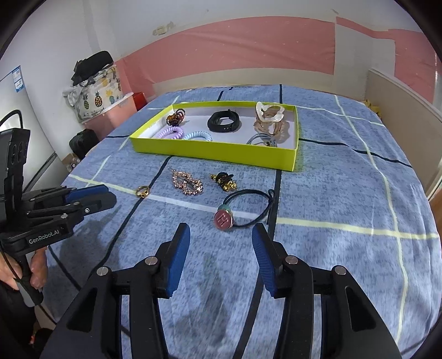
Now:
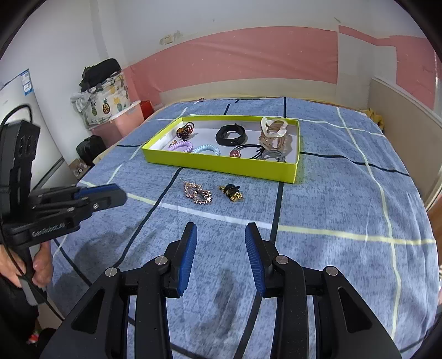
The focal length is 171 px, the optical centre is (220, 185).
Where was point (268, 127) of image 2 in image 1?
[263, 113]
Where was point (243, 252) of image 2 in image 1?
[237, 249]
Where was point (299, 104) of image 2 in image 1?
[296, 92]
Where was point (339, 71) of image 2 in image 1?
[336, 62]
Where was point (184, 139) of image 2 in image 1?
[174, 127]
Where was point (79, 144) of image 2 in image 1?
[72, 138]
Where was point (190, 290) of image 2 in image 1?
[179, 292]
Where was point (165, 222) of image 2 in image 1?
[152, 215]
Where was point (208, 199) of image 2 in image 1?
[199, 189]
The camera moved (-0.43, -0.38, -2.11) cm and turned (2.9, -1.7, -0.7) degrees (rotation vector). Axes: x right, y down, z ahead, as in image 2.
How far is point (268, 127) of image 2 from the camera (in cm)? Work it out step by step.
Same point in image 1: (263, 113)
Lens distortion: too large to triangulate
Depth: about 27.5 cm
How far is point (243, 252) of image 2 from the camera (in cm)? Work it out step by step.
Same point in image 1: (237, 249)
Lens distortion: too large to triangulate
Depth: about 16.3 cm
